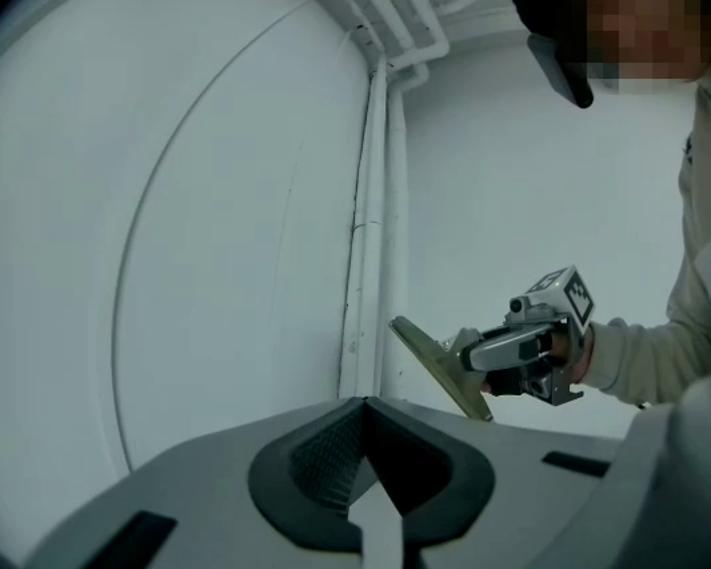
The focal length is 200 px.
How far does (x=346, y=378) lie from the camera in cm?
57.9

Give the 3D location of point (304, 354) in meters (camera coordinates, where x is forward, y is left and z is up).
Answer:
(0.518, 0.139, -0.189)

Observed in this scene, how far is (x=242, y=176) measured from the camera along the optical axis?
41.0 centimetres

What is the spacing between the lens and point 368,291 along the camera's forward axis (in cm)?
61.4

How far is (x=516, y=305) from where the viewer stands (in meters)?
0.222

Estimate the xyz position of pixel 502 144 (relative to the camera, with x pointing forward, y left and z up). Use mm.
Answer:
(1013, -948, 947)

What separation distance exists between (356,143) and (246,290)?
0.804 m

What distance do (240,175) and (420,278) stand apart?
2.970ft

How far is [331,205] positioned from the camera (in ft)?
2.145

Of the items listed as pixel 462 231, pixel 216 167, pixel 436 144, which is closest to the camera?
pixel 216 167

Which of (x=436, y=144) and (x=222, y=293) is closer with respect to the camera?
(x=222, y=293)

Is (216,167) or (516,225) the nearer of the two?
(216,167)

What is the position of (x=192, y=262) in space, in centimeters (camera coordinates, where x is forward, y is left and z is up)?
(32.6, 30.8, 4.7)

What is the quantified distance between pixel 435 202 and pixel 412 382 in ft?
3.326

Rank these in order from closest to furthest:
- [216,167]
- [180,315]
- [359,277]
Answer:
[180,315], [216,167], [359,277]

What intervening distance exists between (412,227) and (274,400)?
1.093m

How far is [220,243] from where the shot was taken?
37.2 cm

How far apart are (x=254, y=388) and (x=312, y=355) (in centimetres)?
18.6

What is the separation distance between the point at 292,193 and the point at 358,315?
0.403 m

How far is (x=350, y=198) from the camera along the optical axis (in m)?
0.744

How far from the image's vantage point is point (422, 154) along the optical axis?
1.277m

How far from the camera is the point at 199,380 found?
0.307 m

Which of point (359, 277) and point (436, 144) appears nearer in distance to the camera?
point (359, 277)
